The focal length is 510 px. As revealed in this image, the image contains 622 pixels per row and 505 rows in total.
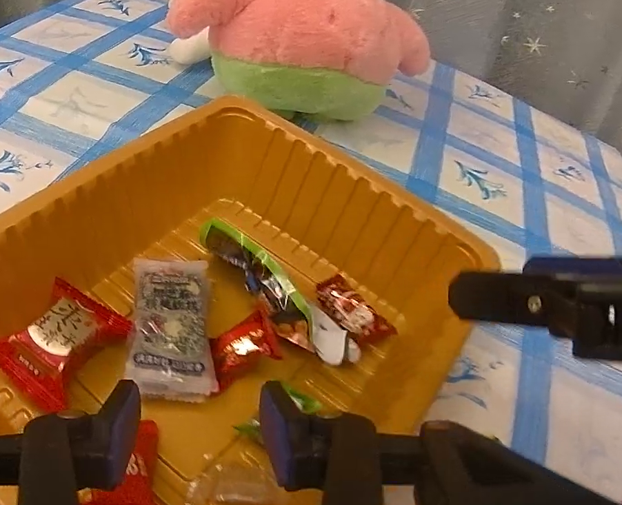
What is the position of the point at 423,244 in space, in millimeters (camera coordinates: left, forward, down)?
(-70, 313, -5)

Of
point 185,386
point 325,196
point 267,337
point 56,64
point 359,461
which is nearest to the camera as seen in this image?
point 359,461

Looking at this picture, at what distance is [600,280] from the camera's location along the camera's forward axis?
0.470ft

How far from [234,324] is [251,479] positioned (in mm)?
99

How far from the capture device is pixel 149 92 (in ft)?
1.44

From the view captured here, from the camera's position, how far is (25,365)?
21.5cm

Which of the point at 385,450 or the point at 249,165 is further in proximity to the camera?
the point at 249,165

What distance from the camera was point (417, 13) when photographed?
2.116 ft

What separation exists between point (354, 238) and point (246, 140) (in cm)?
9.8

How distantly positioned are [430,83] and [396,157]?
20.8 centimetres

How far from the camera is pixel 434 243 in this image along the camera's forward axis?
12.17 inches

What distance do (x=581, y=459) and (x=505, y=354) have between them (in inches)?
3.67

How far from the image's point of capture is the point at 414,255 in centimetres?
31.9

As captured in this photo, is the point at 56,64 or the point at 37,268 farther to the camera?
the point at 56,64

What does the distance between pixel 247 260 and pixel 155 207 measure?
0.233ft

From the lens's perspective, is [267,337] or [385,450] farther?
[267,337]

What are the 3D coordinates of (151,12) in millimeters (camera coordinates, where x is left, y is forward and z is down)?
(187, 573, -304)

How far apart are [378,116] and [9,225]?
1.252ft

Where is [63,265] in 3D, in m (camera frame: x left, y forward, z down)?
(0.134, 0.257, 0.007)

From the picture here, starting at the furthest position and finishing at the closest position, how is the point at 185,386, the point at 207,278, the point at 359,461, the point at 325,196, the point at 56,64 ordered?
1. the point at 56,64
2. the point at 325,196
3. the point at 207,278
4. the point at 185,386
5. the point at 359,461

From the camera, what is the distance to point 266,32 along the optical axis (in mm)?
367

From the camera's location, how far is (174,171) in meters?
0.31

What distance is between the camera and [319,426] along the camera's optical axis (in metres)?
0.10
